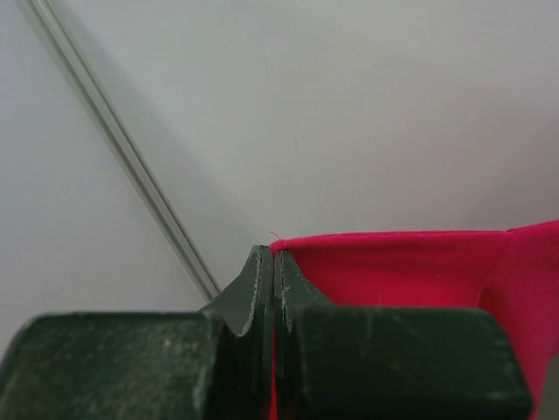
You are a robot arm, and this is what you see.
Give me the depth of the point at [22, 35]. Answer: roughly 0.450 m
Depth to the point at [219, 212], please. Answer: roughly 0.620 m
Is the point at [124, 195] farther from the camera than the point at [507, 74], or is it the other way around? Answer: the point at [124, 195]
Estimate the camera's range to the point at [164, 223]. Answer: roughly 0.608 m
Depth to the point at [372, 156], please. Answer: roughly 0.542 m
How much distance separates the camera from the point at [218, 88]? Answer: roughly 0.512 m
